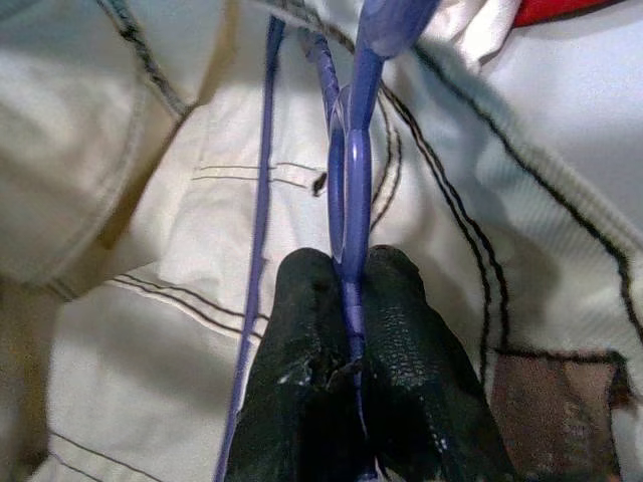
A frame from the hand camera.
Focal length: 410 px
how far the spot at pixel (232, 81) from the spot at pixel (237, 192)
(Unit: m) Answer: Around 0.072 metres
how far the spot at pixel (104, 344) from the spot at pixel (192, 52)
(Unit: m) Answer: Around 0.152 metres
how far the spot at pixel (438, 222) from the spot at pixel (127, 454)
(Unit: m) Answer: Around 0.125 metres
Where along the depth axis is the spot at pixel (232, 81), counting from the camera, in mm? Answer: Around 208 millimetres
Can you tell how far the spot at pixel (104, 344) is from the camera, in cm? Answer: Around 16.1 centimetres
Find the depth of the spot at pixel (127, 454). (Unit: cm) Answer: Around 13.4 centimetres
